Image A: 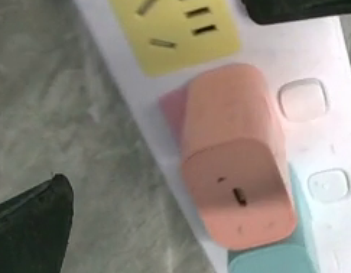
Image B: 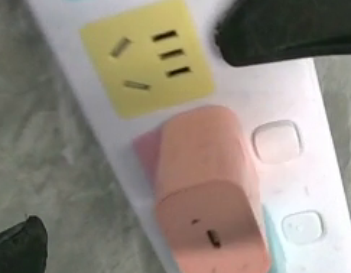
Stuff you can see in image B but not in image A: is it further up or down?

up

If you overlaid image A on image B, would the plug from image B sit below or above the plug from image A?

below

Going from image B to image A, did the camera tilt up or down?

down

